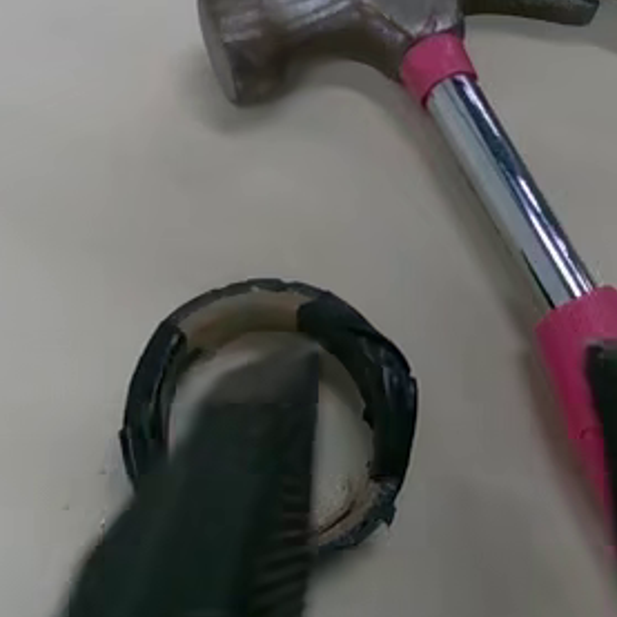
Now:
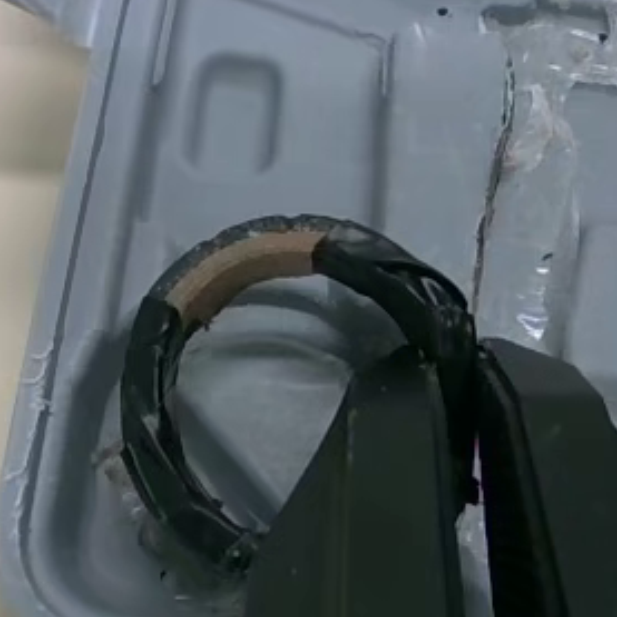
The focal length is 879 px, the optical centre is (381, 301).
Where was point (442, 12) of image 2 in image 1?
out of view
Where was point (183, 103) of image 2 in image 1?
out of view
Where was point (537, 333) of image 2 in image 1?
out of view
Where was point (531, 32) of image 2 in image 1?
out of view
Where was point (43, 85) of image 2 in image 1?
out of view
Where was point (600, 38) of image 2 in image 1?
out of view
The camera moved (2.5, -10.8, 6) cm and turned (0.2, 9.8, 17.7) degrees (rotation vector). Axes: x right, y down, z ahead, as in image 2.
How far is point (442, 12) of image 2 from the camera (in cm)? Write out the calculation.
In image 1: out of view, so can't triangulate
Estimated depth ≈ 15.0 cm
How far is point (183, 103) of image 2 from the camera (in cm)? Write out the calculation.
In image 1: out of view, so can't triangulate
Estimated depth ≈ 13.3 cm
